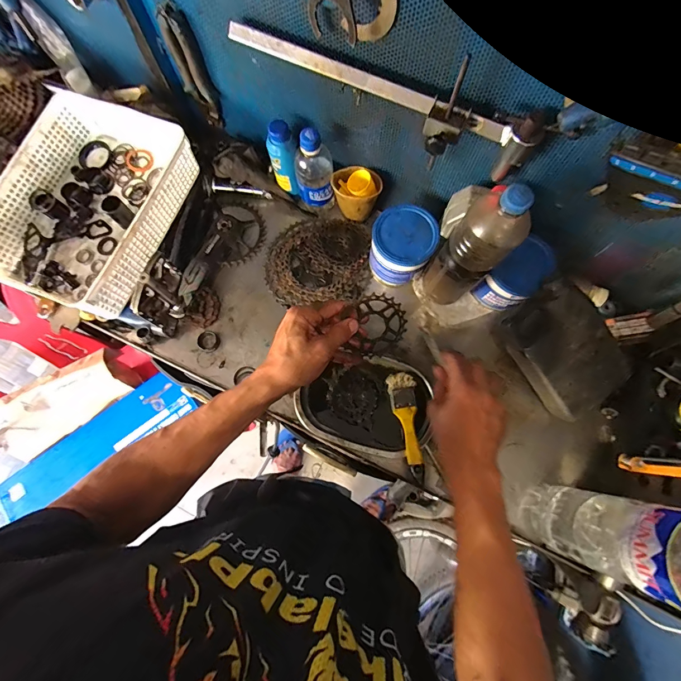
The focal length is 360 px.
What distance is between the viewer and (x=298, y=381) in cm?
38.9

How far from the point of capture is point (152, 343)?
61.0 centimetres

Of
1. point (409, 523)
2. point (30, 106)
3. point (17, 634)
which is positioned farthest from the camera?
point (409, 523)

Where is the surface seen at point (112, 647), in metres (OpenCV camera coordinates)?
(-0.113, 0.152, 0.176)

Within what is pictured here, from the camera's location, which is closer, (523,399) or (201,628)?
(201,628)

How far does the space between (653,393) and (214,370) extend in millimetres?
690

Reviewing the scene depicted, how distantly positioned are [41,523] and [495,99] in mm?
595

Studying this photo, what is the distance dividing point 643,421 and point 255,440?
3.870 feet

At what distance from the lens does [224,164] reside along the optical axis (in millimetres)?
635

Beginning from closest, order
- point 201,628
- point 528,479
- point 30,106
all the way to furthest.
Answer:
point 201,628 < point 528,479 < point 30,106

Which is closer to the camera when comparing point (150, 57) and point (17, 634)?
point (17, 634)

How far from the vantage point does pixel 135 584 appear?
0.223 metres

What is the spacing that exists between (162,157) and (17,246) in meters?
0.287

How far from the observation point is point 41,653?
16.4 cm

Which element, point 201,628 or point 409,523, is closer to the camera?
point 201,628

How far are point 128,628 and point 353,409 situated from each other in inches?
15.77

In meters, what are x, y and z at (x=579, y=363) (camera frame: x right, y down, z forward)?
(0.344, 0.032, 0.512)

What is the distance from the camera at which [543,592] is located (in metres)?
1.010

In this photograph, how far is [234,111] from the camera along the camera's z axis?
61.4 centimetres

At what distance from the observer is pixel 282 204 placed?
683 millimetres

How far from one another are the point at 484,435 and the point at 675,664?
77.5cm

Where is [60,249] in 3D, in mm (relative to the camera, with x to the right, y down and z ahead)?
(-478, -155, 606)

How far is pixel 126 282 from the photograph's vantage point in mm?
566
